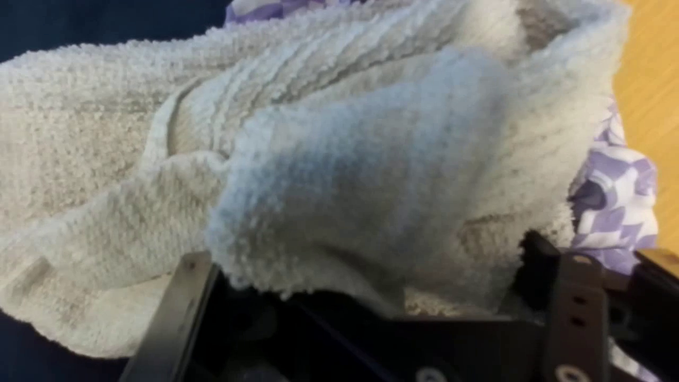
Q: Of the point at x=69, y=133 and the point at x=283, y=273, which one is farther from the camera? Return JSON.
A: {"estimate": "point at x=69, y=133"}
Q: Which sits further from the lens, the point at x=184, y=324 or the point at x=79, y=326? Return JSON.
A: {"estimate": "point at x=79, y=326"}
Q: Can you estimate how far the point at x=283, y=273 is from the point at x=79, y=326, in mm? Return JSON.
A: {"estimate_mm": 85}
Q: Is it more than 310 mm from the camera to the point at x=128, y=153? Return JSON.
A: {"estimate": false}
